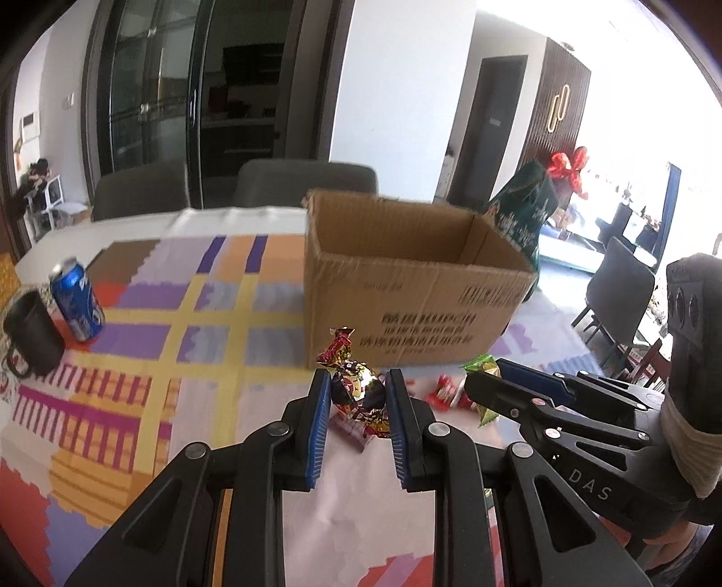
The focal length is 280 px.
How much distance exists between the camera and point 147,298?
1.101 ft

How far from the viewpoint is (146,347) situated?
0.274 metres

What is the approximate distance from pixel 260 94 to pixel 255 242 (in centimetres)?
324.2

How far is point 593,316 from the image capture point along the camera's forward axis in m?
1.593

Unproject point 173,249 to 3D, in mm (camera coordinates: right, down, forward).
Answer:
(-356, -112, 442)

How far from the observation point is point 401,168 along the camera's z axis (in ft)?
4.269

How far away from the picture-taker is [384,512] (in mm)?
193

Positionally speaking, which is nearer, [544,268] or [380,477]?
[380,477]

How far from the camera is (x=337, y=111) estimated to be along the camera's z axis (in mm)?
1058

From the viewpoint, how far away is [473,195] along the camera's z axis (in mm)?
3076

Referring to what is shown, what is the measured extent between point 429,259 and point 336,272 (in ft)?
0.725

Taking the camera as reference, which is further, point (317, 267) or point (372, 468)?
point (372, 468)

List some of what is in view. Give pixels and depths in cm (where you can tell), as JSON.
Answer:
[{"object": "foil-wrapped candy", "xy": [357, 391], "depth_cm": 11.4}, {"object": "matt black mug", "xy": [32, 334]}, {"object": "blue soda can", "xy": [77, 300]}, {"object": "tablecloth", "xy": [149, 361], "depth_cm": 26.0}]

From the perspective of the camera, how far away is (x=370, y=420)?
0.117m

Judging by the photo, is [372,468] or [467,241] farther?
[467,241]

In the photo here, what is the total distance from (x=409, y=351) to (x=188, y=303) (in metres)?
0.307

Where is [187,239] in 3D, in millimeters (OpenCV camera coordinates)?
(-345, -138, 476)

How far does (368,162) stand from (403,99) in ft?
1.251
